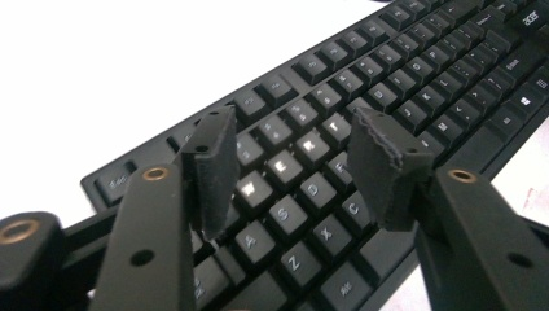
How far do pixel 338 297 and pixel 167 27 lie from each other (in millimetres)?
205

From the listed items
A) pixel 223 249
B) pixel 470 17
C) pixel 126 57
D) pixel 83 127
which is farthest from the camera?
pixel 470 17

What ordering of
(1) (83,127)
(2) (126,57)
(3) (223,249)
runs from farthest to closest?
1. (2) (126,57)
2. (1) (83,127)
3. (3) (223,249)

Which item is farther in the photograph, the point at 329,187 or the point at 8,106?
the point at 8,106

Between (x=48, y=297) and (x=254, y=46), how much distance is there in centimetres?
18.5

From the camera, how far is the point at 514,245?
2.13 inches

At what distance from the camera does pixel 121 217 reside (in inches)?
2.47

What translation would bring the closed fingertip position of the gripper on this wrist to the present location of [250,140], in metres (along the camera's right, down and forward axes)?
(-0.017, -0.003, 0.034)

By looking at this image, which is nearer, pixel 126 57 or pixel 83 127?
pixel 83 127

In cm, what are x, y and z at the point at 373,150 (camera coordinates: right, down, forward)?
(3.3, -0.2, 9.3)

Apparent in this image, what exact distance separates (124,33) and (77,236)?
178 millimetres

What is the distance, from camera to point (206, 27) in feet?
0.684

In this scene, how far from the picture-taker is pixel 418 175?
3.10 inches

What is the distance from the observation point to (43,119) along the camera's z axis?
16.0 cm

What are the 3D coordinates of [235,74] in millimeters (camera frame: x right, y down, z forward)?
(-27, -54, 189)

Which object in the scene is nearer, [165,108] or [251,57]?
[165,108]

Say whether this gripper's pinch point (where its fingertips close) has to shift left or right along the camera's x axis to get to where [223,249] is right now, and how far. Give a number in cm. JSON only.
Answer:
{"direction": "left", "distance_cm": 2.6}

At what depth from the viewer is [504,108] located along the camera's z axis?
16.8 centimetres

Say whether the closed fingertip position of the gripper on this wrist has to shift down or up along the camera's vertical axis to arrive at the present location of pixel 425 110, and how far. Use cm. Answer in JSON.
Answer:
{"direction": "up", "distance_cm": 2.2}

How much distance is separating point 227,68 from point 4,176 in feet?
0.447

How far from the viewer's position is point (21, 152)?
0.150m

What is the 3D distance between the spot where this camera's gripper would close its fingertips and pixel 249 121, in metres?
0.048

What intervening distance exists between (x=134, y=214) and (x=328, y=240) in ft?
0.277

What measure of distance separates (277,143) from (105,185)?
3.21 inches

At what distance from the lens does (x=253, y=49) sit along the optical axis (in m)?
0.202

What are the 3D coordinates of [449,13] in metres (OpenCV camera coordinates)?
(0.128, -0.104, 0.204)

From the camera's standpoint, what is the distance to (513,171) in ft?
0.560
